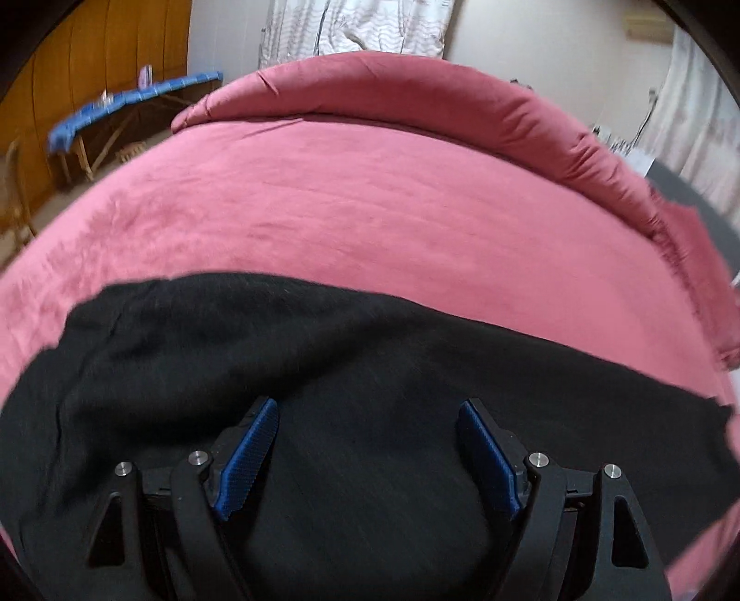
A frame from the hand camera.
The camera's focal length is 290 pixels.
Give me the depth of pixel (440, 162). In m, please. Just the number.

0.409

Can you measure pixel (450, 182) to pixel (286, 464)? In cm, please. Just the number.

39.1

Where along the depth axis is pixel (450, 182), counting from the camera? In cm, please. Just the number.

35.8

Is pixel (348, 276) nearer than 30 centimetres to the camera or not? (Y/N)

Y

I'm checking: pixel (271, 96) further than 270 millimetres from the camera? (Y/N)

Y

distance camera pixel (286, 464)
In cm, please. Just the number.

10.4

